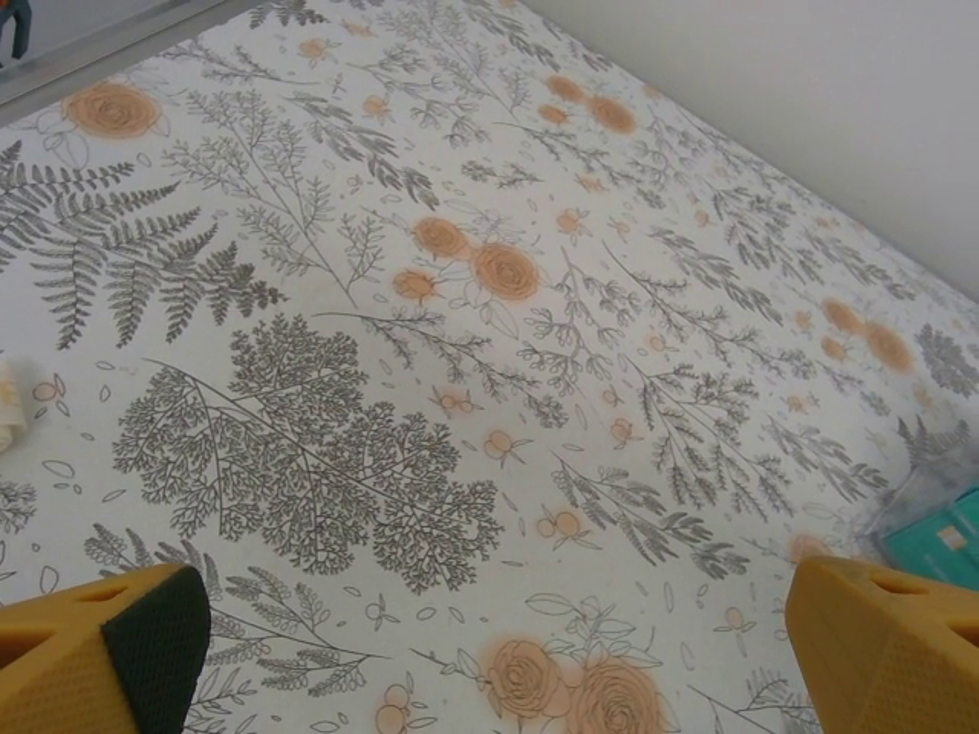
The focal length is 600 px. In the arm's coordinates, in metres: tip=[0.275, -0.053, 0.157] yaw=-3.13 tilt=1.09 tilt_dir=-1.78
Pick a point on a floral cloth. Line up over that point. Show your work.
Floral cloth: at (384, 352)
Spot straight below the gripper: (342, 695)
Error right in the image ≈ 0.002 m
Error up in the image ≈ 0.144 m
Image right, in the arm's axes = (cos(yaw), sin(yaw)) = (cos(-3.13), sin(-3.13)) = (-1.000, -0.012)
Image up, in the arm's axes = (-sin(yaw), cos(yaw)) = (0.012, -1.000)
Move = error right · image right + error up · image up = 0.002 · (-1.000, -0.012) + 0.144 · (0.012, -1.000) = (0.000, -0.144) m
Target = tip + move = (0.275, -0.053) + (0.000, -0.144) = (0.275, -0.197) m
Length of the move = √(0.000² + (-0.144)²) = 0.144 m
Already lined up (within 0.02 m)? 0.144 ≥ 0.02, so no
